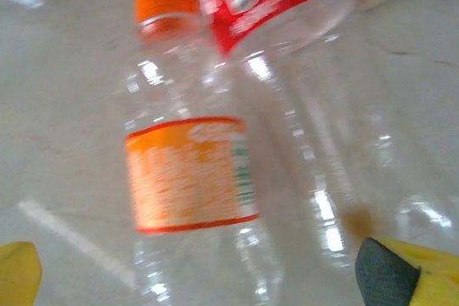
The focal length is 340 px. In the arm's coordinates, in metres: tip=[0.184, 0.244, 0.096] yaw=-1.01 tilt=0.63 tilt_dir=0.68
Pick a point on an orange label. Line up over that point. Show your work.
Orange label: at (188, 164)
Going straight down, the gripper lands at: (212, 225)
Gap right in the image ≈ -0.006 m
Gap up in the image ≈ 0.028 m
Image right, in the arm's axes = (cos(yaw), sin(yaw)) = (cos(-1.01), sin(-1.01)) = (0.532, -0.847)
Image up, in the arm's axes = (-sin(yaw), cos(yaw)) = (0.847, 0.532)
Move = gap right · image right + gap up · image up = -0.006 · (0.532, -0.847) + 0.028 · (0.847, 0.532) = (0.021, 0.020) m
Goal = tip + move = (0.184, 0.244) + (0.021, 0.020) = (0.205, 0.264) m
Distance to move = √(0.021² + 0.020²) = 0.029 m
Lined up before the move (within 0.02 m)? 0.029 ≥ 0.02, so no
